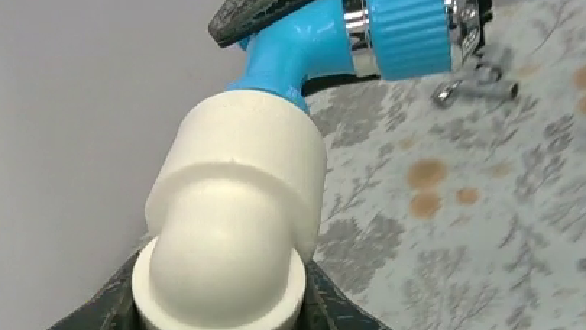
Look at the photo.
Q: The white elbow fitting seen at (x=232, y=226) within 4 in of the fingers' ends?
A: yes
